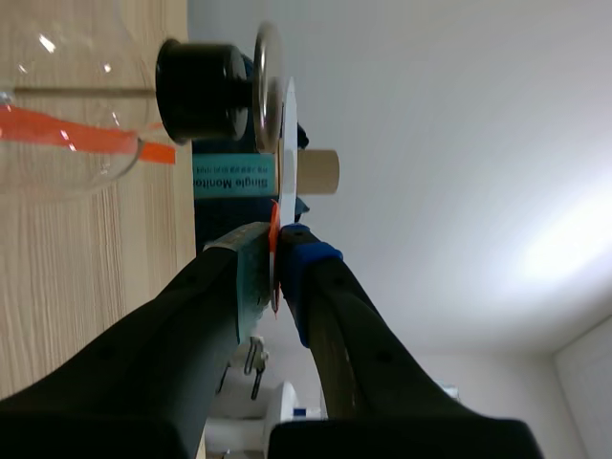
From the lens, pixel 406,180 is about 118.7 centimeters away.
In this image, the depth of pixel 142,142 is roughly 36.5 centimeters.
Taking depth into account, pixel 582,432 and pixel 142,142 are 267.1 centimeters apart.
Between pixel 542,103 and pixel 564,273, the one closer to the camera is pixel 542,103.
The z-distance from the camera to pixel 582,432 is 205.1 centimeters.
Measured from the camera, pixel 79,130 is 26.7 centimeters away.
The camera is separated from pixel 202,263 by 9.6 centimeters.
